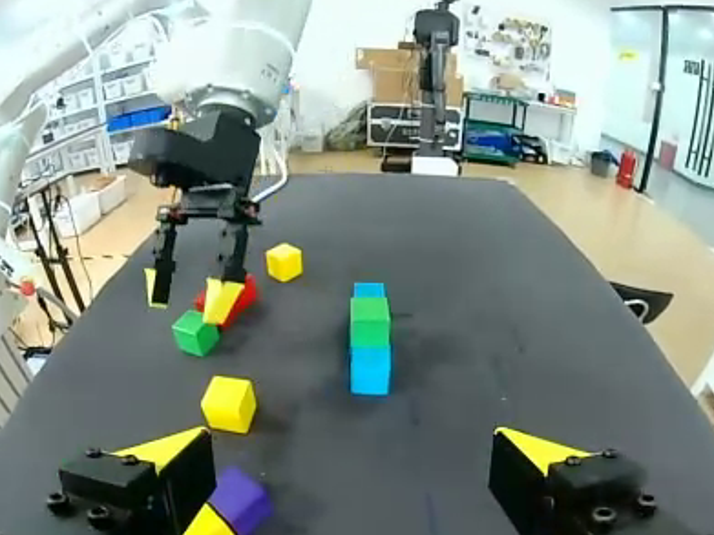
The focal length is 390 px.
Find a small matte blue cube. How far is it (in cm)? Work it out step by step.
Pixel: (367, 362)
Edge pixels: (370, 347), (370, 395)
Span in the image = 395 - 347 = 48 px
Actual span ≈ 3.9 cm
Depth = focal length · actual span / span in the image = 390 · 3.9 / 48 = 31.7 cm
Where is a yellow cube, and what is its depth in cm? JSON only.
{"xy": [231, 402], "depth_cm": 25.5}
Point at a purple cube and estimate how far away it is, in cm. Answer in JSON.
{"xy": [238, 499], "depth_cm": 19.3}
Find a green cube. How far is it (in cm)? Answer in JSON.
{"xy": [198, 338], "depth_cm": 32.5}
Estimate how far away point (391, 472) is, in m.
0.246
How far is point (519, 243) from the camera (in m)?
0.539
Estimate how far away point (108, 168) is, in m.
3.704
